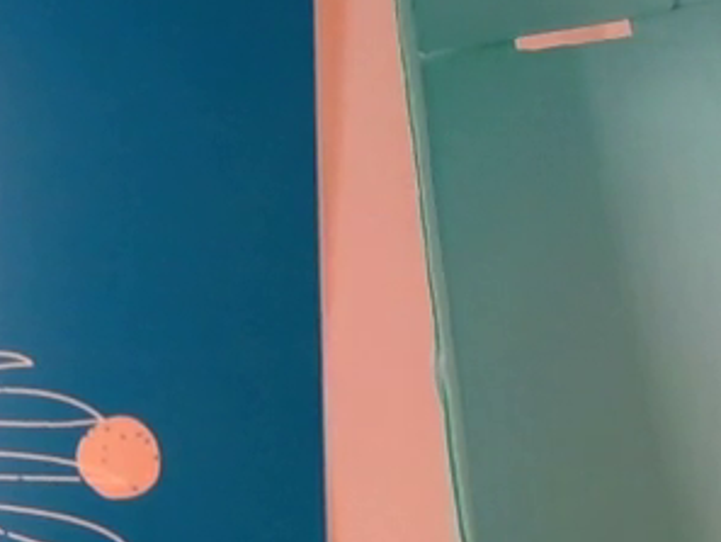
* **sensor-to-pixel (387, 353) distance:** 0.423 m
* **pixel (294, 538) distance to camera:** 0.421 m
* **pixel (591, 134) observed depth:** 0.158 m
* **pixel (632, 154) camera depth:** 0.155 m
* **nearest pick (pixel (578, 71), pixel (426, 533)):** pixel (578, 71)
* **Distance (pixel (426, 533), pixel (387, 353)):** 0.082 m
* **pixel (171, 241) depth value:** 0.426 m
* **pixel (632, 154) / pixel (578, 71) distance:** 0.018 m
